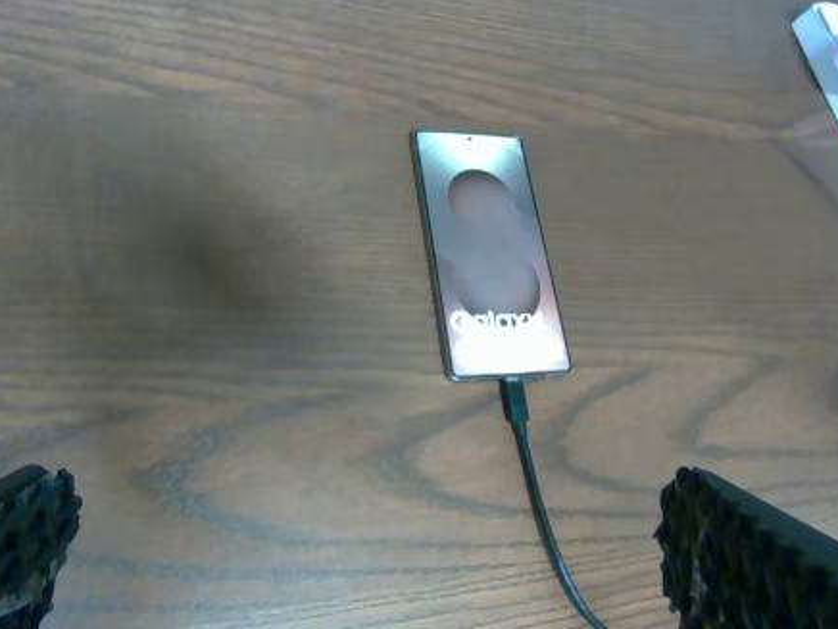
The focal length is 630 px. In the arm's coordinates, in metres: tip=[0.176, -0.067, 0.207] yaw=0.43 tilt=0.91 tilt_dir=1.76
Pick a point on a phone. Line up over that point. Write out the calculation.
Phone: at (492, 285)
Spot straight below the gripper: (225, 543)
Error right in the image ≈ 0.141 m
Error up in the image ≈ 0.143 m
Image right, in the arm's axes = (cos(yaw), sin(yaw)) = (cos(0.43), sin(0.43)) = (0.909, 0.417)
Image up, in the arm's axes = (-sin(yaw), cos(yaw)) = (-0.417, 0.909)
Move = error right · image right + error up · image up = 0.141 · (0.909, 0.417) + 0.143 · (-0.417, 0.909) = (0.069, 0.189) m
New position = tip + move = (0.176, -0.067) + (0.069, 0.189) = (0.245, 0.122) m
Distance to move = √(0.069² + 0.189²) = 0.201 m
Already lined up (within 0.02 m)? 0.201 ≥ 0.02, so no
